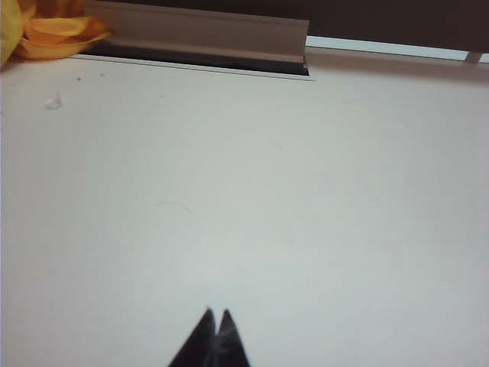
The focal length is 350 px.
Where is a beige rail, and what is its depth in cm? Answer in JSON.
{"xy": [199, 31], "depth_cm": 57.5}
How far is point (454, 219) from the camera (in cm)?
30.3
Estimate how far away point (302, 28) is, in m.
0.570
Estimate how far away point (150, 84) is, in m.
0.463
